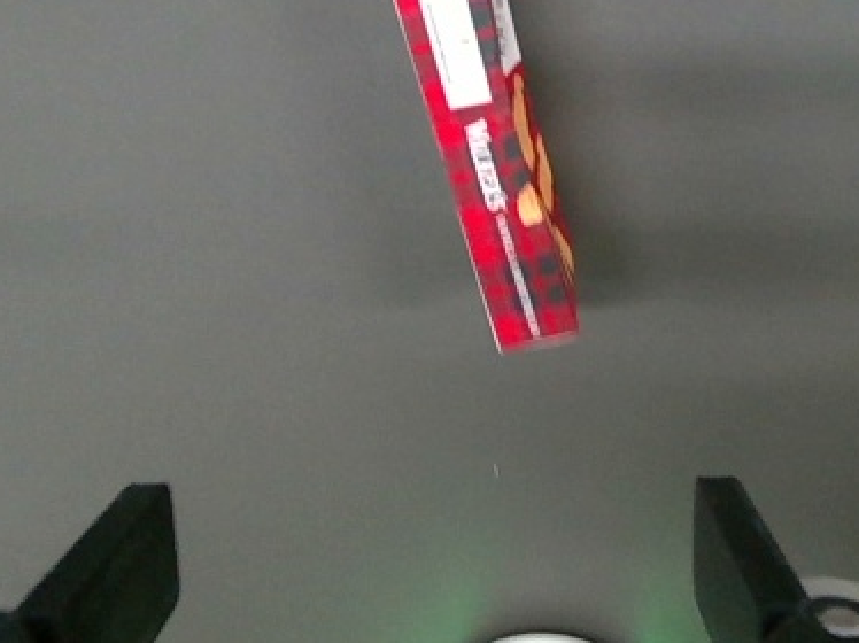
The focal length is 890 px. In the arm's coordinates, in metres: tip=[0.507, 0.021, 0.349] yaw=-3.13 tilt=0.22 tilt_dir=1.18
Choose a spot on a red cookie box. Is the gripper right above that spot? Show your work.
Red cookie box: at (481, 120)
Spot straight below the gripper: (512, 110)
Offset right in the image ≈ -0.014 m
Offset up in the image ≈ -0.004 m
Image right, in the arm's axes = (cos(yaw), sin(yaw)) = (cos(-3.13), sin(-3.13)) = (-1.000, -0.012)
Image up, in the arm's axes = (-sin(yaw), cos(yaw)) = (0.012, -1.000)
Move = offset right × image right + offset up × image up = -0.014 × (-1.000, -0.012) + (-0.004) × (0.012, -1.000) = (0.014, 0.004) m
New position = tip + move = (0.507, 0.021) + (0.014, 0.004) = (0.521, 0.025) m
Distance to move = √(0.014² + 0.004²) = 0.015 m
Lined up (within 0.02 m)? 0.015 < 0.02, so yes
